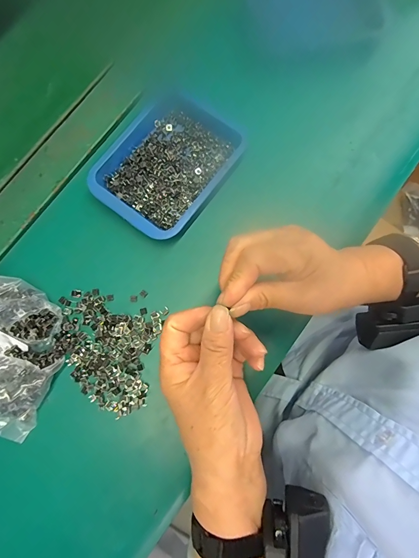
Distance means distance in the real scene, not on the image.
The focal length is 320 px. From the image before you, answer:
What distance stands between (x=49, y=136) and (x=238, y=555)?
436mm

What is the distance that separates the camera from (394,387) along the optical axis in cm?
24.8

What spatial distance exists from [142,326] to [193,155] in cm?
19.5

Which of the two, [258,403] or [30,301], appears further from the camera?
[258,403]

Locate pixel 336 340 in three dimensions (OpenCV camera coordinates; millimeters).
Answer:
(163, 80, 410)

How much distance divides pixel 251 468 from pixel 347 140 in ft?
1.14

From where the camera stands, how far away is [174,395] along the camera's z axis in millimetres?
221

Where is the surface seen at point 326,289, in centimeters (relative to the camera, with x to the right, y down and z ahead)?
(8.5, 0.8, 23.3)

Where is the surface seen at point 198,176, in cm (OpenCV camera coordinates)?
(-1.2, -11.2, 35.0)

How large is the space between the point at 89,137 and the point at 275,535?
0.41 meters

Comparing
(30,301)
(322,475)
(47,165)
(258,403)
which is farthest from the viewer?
(258,403)

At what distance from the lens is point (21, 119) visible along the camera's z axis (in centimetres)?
38.3

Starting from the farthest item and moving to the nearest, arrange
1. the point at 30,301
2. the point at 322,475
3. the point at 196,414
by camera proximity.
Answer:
the point at 30,301
the point at 322,475
the point at 196,414

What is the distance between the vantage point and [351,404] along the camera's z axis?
0.876 feet

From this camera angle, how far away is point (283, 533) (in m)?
0.21

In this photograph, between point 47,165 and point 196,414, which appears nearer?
point 196,414

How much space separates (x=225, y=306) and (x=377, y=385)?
0.493 feet

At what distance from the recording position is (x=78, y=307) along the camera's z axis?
332 millimetres

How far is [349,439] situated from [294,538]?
0.08m

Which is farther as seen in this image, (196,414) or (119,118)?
(119,118)

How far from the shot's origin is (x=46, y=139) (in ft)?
1.21

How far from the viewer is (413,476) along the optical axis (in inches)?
7.38

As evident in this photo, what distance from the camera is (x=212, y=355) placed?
21.8 cm
